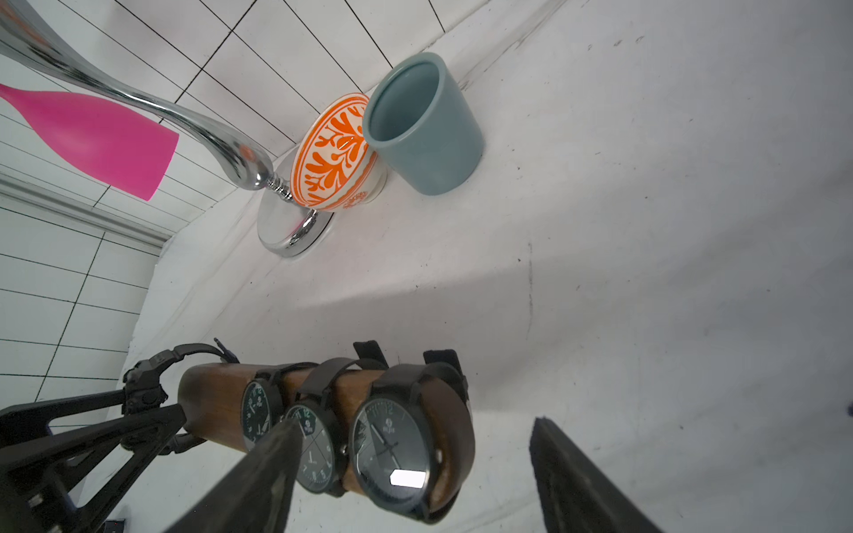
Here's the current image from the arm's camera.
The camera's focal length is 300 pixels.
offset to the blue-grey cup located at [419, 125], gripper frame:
right by 0.1cm / up by 7.8cm / forward by 15.6cm
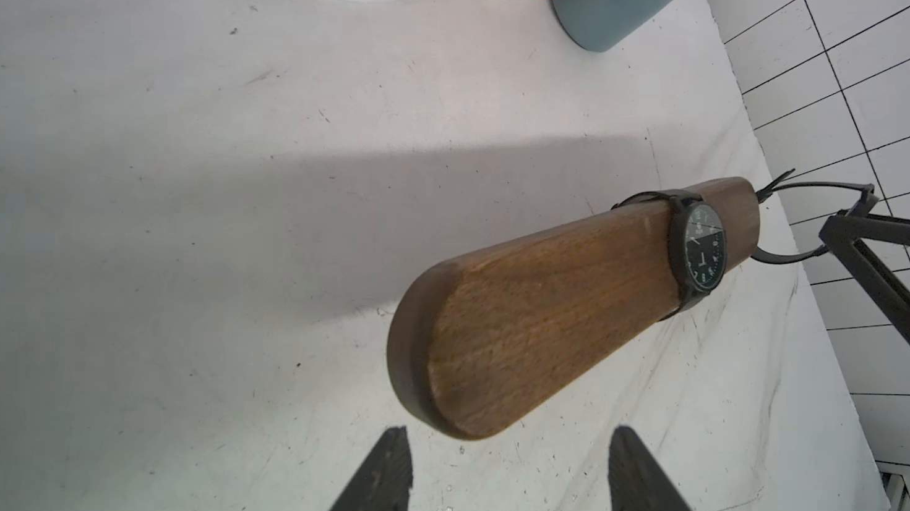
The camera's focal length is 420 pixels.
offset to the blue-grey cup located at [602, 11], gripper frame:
right by 7.7cm / up by 7.1cm / forward by 28.5cm
